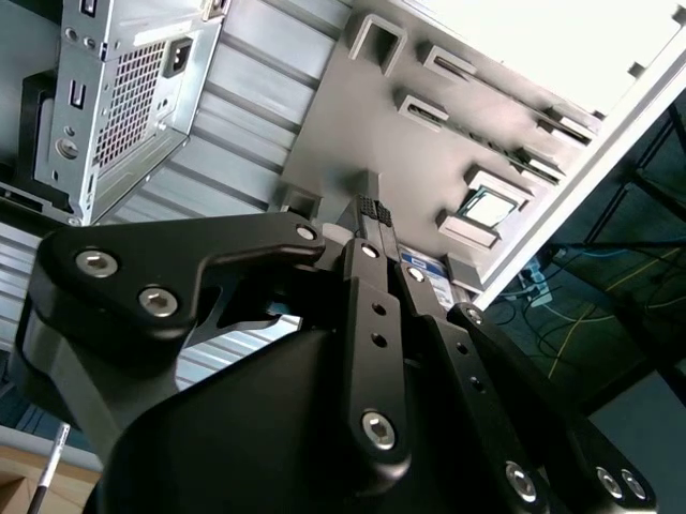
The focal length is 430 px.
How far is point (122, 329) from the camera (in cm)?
6.6
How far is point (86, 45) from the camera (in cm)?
16.3
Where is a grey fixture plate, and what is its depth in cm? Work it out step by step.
Pixel: (354, 133)
Opposite edges: (318, 90), (535, 209)
Apparent size = √((535 - 318)² + (209 - 90)²) = 247 px
True size ≈ 21.5 cm
Depth = focal length · true size / apparent size = 430 · 21.5 / 247 = 37.4 cm
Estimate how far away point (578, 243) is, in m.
1.221
